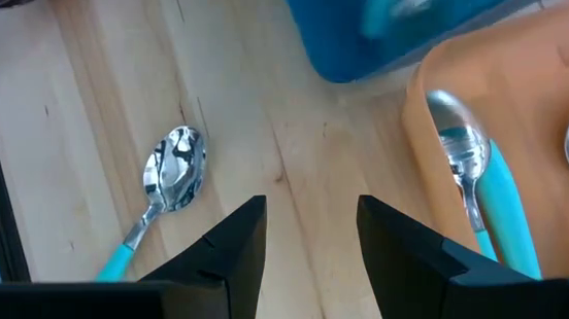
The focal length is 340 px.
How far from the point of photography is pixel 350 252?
0.659 ft

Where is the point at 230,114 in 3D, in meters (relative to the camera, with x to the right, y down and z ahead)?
(-0.034, -0.028, 0.212)

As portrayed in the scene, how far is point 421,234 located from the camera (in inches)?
3.07

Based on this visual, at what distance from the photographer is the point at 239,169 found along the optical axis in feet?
0.691

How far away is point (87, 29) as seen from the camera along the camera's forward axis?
22.5 cm

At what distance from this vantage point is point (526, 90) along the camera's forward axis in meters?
0.193

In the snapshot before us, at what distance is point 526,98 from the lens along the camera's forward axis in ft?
0.632

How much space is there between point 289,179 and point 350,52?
85 millimetres

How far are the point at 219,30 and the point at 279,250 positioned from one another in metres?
0.144

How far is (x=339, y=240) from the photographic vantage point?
0.662 ft

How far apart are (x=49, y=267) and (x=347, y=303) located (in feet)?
0.634

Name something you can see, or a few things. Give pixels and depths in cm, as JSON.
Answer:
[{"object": "teal-handled spoon", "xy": [171, 174], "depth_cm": 19.6}, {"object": "orange tray", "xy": [537, 86], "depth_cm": 19.2}]

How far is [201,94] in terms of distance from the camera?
0.705 ft

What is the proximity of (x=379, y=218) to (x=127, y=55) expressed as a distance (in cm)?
20.3

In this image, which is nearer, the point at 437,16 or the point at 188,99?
the point at 437,16

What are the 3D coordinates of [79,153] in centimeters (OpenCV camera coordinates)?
(-13.4, -0.4, 22.2)

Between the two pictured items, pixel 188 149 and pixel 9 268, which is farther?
pixel 9 268
